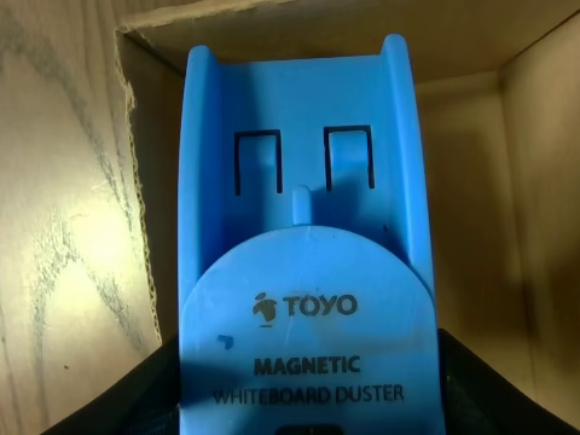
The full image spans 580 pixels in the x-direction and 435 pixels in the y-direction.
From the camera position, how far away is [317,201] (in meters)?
0.088

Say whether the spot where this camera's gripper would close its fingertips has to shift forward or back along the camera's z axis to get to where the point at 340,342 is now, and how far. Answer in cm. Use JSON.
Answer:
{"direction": "back", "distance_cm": 2.3}

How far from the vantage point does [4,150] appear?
8.28 inches

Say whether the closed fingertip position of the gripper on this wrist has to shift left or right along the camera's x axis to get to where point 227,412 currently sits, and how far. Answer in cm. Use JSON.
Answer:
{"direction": "left", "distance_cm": 1.8}

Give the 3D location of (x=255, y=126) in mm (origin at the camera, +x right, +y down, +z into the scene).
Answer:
(-8, -21, 91)

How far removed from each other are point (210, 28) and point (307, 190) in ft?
0.165

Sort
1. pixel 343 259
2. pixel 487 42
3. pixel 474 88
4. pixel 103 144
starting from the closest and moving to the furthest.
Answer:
pixel 343 259, pixel 487 42, pixel 474 88, pixel 103 144

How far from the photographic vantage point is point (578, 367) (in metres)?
0.149

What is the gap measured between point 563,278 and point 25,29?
275mm

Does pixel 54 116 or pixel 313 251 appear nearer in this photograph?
pixel 313 251

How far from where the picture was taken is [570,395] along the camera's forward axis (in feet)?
0.515

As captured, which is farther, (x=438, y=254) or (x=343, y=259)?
(x=438, y=254)

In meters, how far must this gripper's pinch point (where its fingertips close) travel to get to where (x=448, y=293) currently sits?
0.117

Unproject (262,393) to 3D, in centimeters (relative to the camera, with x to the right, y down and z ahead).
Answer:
(-0.5, 3.2, 7.2)

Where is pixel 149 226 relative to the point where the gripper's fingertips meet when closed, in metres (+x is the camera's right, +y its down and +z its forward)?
(-0.043, -0.032, 0.009)

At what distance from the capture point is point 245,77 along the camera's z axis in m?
0.093

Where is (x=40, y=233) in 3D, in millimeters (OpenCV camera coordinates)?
(-129, 8, 212)

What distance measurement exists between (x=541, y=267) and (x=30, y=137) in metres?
0.255

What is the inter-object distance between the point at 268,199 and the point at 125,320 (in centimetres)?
15.6

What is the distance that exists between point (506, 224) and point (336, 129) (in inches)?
5.24

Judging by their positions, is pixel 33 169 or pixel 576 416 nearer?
pixel 576 416

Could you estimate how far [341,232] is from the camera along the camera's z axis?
74 millimetres

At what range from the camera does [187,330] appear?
75 millimetres

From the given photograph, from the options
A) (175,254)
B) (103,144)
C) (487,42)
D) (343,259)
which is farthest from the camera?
(103,144)

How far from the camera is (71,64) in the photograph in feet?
0.664

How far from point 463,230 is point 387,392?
0.135m

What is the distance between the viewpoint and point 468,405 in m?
0.061
